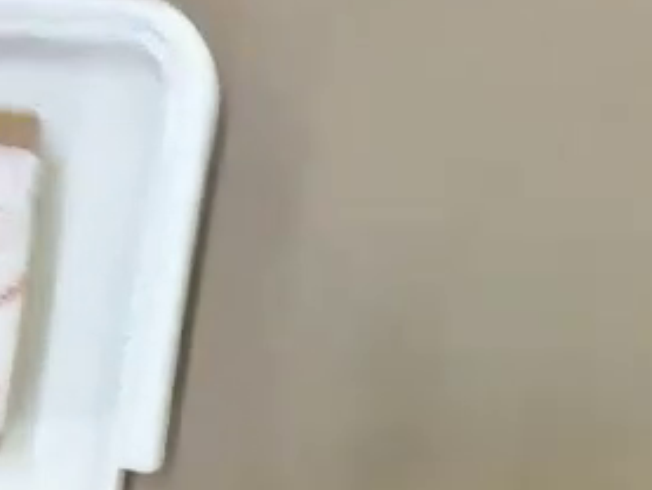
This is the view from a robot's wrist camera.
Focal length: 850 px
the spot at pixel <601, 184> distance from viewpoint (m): 0.323
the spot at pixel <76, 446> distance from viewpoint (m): 0.314
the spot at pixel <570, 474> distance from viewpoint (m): 0.306
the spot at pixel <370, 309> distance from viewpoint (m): 0.320
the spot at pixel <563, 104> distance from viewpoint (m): 0.328
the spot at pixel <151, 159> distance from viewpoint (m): 0.327
